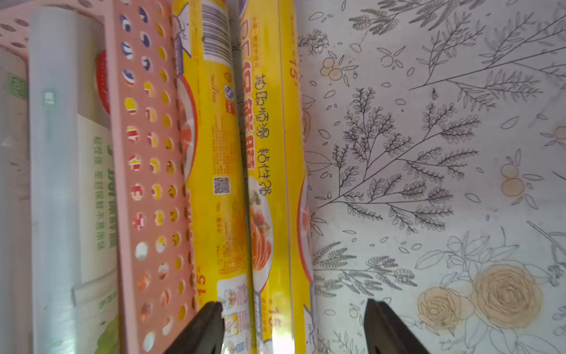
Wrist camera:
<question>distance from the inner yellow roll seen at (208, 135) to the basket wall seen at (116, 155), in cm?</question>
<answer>5.4 centimetres</answer>
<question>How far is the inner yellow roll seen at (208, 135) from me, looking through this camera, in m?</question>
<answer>0.164 metres</answer>
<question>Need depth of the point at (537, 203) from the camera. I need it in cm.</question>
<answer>15.0 centimetres</answer>
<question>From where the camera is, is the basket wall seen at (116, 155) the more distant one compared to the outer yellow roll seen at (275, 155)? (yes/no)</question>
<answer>No</answer>
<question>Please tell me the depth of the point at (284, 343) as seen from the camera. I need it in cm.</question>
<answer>14.8 centimetres</answer>
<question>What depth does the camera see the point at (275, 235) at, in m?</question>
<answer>0.151 metres</answer>
